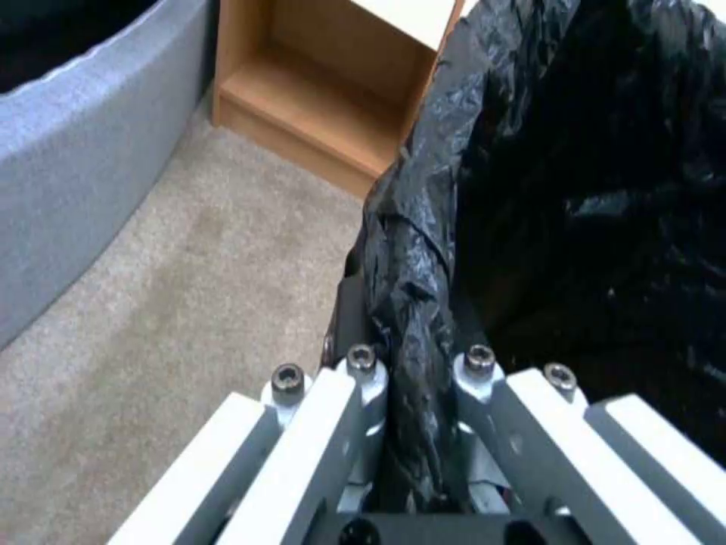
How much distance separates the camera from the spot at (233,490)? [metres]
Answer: Roughly 0.070 m.
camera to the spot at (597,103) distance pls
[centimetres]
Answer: Roughly 17.8 cm.
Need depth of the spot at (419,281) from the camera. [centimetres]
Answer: Roughly 10.1 cm.
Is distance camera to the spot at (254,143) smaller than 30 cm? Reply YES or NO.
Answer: NO.
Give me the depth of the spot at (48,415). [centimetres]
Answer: Roughly 38.3 cm.
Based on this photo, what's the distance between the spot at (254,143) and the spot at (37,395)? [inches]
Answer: Roughly 19.9 in.
